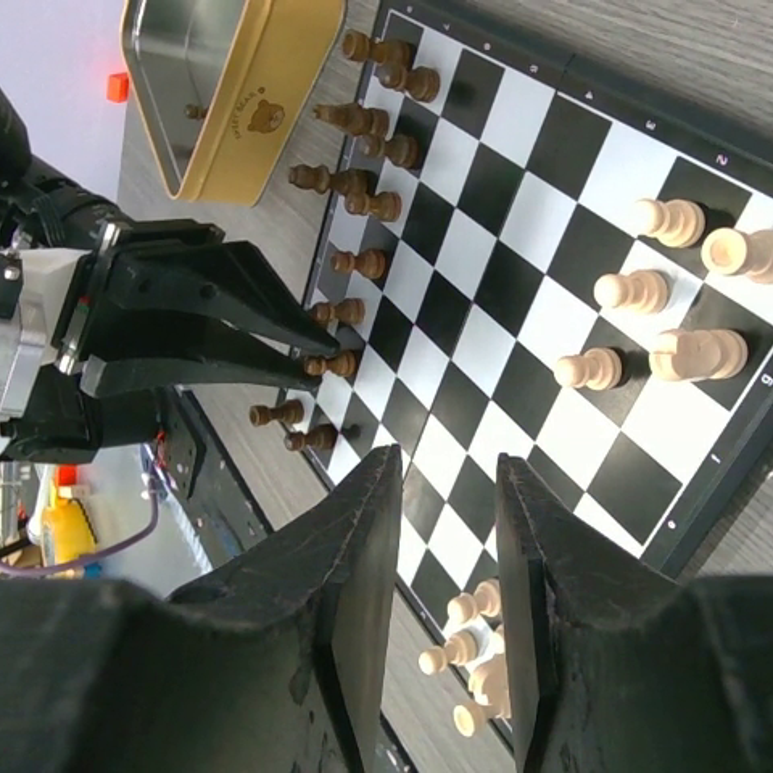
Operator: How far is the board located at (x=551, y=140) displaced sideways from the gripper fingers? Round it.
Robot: 4 cm to the right
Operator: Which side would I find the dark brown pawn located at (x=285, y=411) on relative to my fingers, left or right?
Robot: left
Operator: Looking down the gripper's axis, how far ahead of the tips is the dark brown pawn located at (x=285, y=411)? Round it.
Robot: 19 cm
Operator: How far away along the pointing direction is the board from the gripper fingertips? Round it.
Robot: 17 cm
